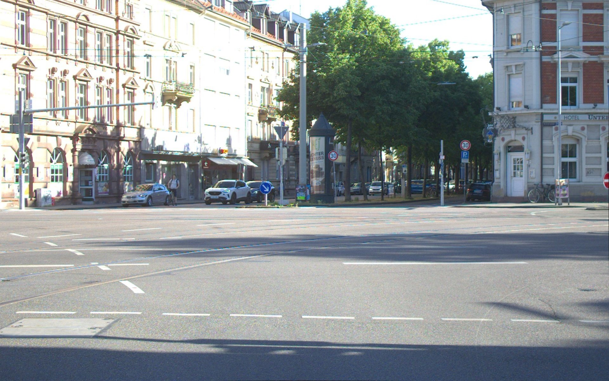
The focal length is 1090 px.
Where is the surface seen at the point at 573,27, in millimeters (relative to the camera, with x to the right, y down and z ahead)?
(14386, -8385, 57601)

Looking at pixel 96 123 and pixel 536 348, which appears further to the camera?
pixel 96 123

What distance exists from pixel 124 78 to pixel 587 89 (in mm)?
30921

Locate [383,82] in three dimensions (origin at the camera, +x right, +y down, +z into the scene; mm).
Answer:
(5201, -6571, 69286)

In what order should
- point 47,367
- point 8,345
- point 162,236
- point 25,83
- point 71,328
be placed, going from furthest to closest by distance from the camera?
1. point 25,83
2. point 162,236
3. point 71,328
4. point 8,345
5. point 47,367

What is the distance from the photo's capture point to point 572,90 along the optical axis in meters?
63.5

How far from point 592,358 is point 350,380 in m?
2.35

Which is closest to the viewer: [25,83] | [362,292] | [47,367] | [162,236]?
[47,367]

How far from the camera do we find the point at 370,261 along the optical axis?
17468 mm

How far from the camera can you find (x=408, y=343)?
9524mm

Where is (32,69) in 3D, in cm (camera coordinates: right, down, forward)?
(-1529, -658, 6157)

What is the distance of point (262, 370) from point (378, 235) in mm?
16177

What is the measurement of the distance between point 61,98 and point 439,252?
163ft

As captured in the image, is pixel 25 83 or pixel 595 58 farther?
pixel 25 83

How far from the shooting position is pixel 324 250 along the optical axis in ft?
63.8

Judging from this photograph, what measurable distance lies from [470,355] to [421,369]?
2.64 ft

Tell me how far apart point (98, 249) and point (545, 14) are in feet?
140

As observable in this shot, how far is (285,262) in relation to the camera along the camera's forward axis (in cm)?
1709

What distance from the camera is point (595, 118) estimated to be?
5740 centimetres

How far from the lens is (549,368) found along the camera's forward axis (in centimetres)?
843

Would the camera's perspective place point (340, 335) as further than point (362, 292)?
No

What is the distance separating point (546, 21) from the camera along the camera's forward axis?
188 feet

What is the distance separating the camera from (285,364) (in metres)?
8.29
